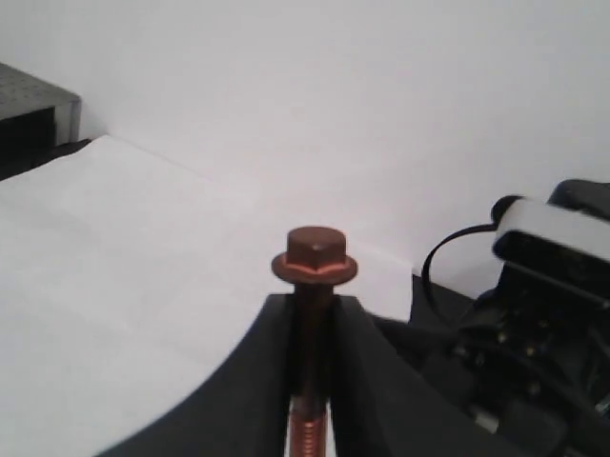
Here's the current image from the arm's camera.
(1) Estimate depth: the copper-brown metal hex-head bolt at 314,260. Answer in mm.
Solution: 105
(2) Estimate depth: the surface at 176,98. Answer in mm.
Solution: 687
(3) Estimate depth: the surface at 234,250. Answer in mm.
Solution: 627
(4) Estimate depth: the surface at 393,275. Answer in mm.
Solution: 677
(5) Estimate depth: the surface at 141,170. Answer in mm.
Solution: 716
